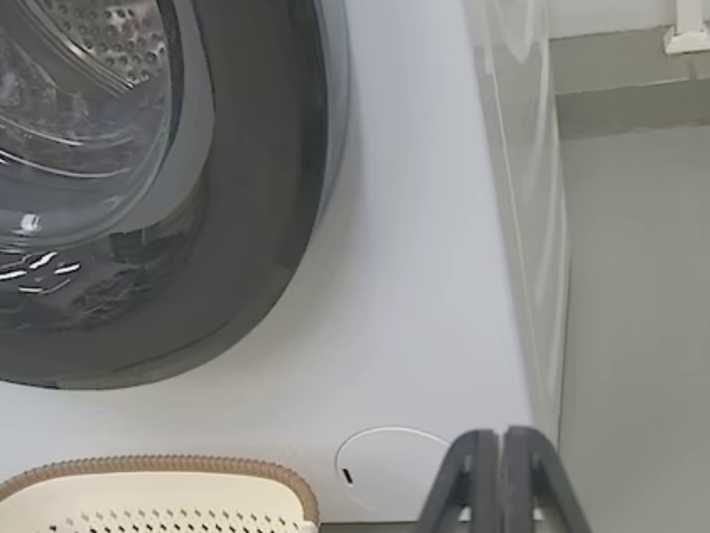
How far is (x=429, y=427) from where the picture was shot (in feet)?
1.827

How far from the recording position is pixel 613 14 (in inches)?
44.65

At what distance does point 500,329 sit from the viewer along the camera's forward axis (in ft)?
1.616

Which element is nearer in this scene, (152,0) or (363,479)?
(152,0)

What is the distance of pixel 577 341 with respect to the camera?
2.535 feet

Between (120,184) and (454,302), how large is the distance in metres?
0.203

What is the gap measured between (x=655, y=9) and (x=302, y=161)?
34.83 inches

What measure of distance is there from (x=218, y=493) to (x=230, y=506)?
13mm

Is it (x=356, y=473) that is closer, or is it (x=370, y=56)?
(x=370, y=56)

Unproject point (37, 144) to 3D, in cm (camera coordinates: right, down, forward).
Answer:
(-18.4, -7.1, 52.0)

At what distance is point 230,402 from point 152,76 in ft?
0.760

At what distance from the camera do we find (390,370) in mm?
534

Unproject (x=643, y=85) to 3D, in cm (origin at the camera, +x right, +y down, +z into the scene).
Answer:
(36.6, -23.3, 103.5)

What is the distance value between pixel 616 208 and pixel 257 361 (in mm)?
561

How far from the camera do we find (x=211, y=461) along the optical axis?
59.1cm

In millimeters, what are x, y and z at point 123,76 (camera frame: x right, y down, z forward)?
(-123, -102, 472)

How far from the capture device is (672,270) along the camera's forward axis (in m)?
0.831

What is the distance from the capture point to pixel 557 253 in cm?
71.0

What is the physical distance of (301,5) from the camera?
0.368 metres

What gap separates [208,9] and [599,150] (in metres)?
0.808
